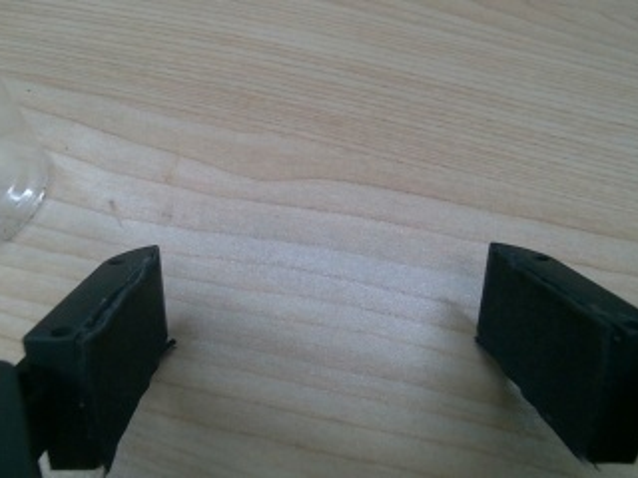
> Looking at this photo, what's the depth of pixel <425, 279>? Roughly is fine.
The depth is 0.11 m.
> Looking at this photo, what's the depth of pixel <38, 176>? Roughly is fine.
The depth is 0.12 m.
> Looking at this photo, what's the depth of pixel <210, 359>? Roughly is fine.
The depth is 0.10 m.
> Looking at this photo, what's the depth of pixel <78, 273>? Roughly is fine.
The depth is 0.11 m.
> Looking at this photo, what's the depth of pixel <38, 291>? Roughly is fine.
The depth is 0.10 m.
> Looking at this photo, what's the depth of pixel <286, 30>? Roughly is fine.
The depth is 0.16 m.
